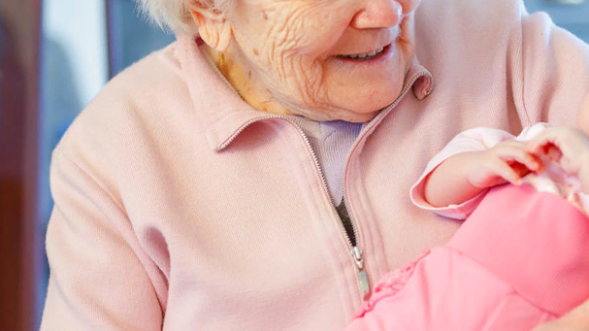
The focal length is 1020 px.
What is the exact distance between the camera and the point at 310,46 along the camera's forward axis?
4.31 feet

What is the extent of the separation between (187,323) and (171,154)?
23 cm

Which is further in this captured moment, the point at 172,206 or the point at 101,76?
the point at 101,76

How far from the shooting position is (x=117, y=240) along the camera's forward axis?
140 cm

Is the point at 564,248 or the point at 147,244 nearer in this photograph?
the point at 564,248

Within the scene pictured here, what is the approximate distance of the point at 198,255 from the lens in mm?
1343

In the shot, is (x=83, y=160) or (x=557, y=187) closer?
(x=557, y=187)

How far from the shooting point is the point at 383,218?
1352mm

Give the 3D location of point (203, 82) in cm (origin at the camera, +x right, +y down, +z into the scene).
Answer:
(-13, -12, 144)

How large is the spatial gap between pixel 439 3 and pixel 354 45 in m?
0.25

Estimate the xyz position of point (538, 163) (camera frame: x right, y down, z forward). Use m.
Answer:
(0.28, 0.00, 1.15)

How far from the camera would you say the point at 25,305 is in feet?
7.93

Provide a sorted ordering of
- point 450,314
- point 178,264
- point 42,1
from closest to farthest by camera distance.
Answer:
point 450,314, point 178,264, point 42,1

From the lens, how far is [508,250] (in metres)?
1.15

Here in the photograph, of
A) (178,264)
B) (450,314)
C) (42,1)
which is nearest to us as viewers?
(450,314)

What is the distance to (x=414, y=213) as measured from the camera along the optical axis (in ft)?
4.44

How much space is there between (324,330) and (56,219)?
423mm

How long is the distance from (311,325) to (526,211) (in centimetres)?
34

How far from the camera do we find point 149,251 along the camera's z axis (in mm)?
1380

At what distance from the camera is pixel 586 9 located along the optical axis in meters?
2.74

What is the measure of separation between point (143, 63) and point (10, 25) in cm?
94

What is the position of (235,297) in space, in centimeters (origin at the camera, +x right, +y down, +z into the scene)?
(-8, 17, 134)

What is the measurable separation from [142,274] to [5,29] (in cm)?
117
